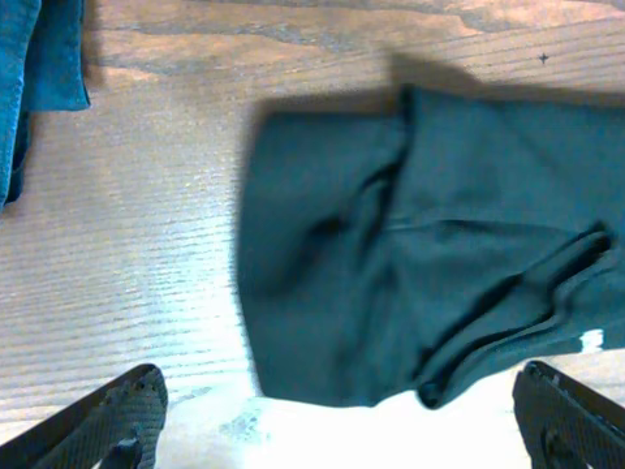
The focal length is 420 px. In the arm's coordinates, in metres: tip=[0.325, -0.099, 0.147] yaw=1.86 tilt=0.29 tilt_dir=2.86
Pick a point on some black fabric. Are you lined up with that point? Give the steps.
Black fabric: pixel (470, 229)
Spot straight below the gripper: (296, 237)
Gap right in the picture ≈ 0.105 m
Gap up in the picture ≈ 0.003 m
Picture right, in the arm's axes = (cos(yaw), sin(yaw)) = (cos(1.86), sin(1.86)) = (-0.285, 0.958)
Picture up, in the arm's axes = (-sin(yaw), cos(yaw)) = (-0.958, -0.285)
Move = gap right * picture right + gap up * picture up = 0.105 * (-0.285, 0.958) + 0.003 * (-0.958, -0.285) = (-0.033, 0.100) m
New position = tip + move = (0.325, -0.099) + (-0.033, 0.100) = (0.292, 0.001) m
Length of the move = sqrt((-0.033)^2 + 0.100^2) = 0.105 m
Lined up (within 0.02 m)? 0.105 >= 0.02, so no
